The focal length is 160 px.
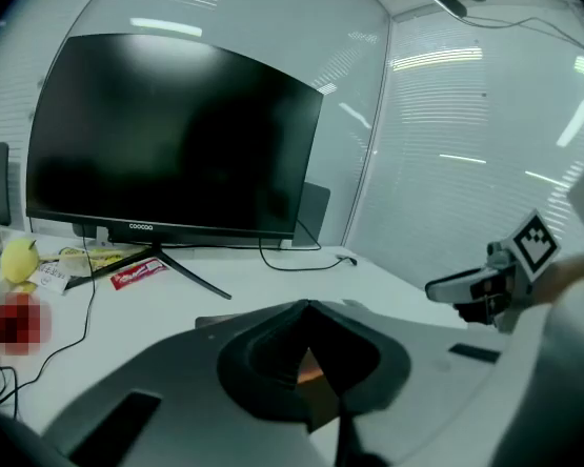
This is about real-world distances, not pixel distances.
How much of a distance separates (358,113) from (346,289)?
738 mm

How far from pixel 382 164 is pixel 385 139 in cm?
13.3

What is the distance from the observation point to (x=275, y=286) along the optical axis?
0.371m

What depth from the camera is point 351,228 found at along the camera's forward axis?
0.782 meters

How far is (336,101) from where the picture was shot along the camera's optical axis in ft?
1.656

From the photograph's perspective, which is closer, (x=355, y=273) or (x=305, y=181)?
(x=355, y=273)

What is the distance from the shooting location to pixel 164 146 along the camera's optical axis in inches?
8.18

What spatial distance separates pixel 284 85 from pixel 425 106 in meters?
0.663

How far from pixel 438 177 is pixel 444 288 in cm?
52.4

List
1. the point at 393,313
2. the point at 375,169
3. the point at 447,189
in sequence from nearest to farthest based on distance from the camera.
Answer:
the point at 393,313
the point at 447,189
the point at 375,169

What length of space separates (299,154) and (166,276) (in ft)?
1.292

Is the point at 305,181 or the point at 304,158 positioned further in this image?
the point at 305,181

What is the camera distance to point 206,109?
0.711 feet

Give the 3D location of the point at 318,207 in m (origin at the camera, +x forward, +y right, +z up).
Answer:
(0.594, 0.100, 0.099)

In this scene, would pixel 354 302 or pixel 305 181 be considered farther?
pixel 305 181

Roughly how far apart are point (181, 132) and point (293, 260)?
44.8 centimetres

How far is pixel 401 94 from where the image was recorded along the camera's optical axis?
0.508 m

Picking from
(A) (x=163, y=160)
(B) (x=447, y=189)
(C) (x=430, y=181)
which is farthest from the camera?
(C) (x=430, y=181)

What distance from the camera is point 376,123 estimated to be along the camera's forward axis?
63.1 cm

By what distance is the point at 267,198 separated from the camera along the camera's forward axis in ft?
1.072

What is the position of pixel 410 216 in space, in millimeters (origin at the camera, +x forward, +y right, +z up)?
(542, 478, 65)

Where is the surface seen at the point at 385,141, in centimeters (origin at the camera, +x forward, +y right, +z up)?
(61.6, 44.6, 44.0)

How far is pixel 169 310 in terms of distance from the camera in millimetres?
221
